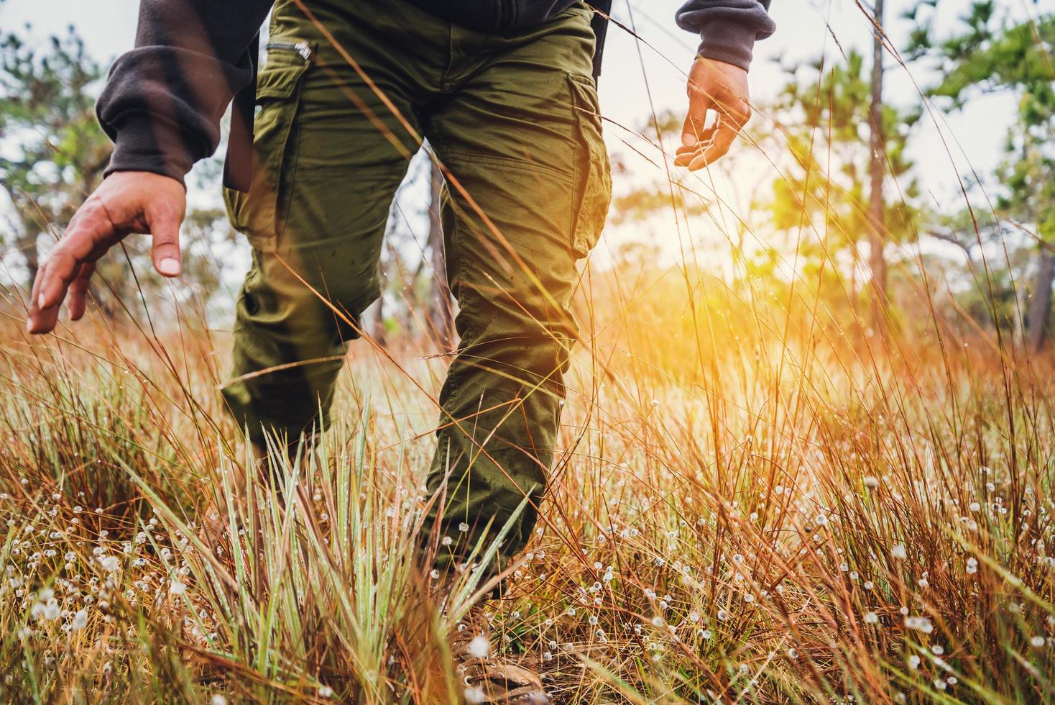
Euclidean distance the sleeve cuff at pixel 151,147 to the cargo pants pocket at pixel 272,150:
21.1cm
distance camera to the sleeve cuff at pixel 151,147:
71.0cm
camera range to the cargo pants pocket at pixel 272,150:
90.8cm
